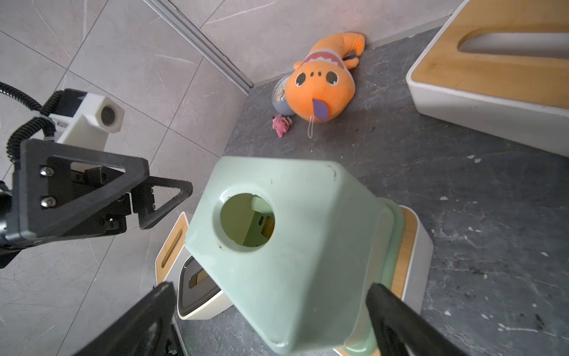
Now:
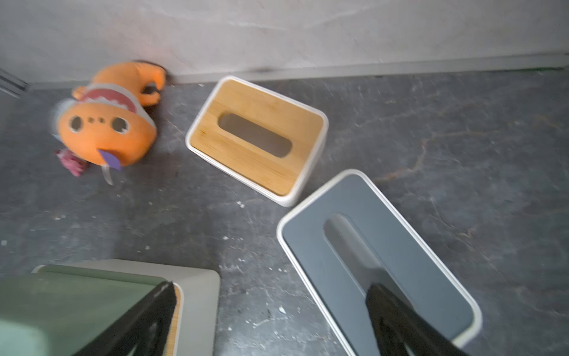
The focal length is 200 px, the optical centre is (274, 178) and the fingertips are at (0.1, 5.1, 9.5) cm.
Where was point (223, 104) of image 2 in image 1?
[469, 25]
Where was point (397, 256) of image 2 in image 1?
out of view
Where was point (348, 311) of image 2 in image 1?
out of view
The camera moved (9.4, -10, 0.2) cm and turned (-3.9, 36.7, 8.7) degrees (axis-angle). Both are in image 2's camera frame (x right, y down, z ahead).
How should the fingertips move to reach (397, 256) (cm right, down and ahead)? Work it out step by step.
Match in image 1: out of view, so can't triangulate
Estimated depth ~ 20.8 cm
Right of the camera ~ 12.9 cm
Down from the camera ~ 7.6 cm
From the fingertips = (right, down, depth) - fingertips = (12.9, 7.6, 20.8) - (0.1, 5.1, 9.5) = (12.8, 2.5, 11.3) cm
Between the fingers? no
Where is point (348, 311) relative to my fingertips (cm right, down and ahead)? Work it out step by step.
Match in image 1: out of view, so can't triangulate
Estimated depth ~ 20.4 cm
Right of the camera ~ 7.7 cm
Down from the camera ~ 12.7 cm
From the fingertips = (right, down, depth) - fingertips = (7.7, 12.7, 20.4) - (0.1, 5.1, 9.5) = (7.6, 7.6, 10.9) cm
Between the fingers? no
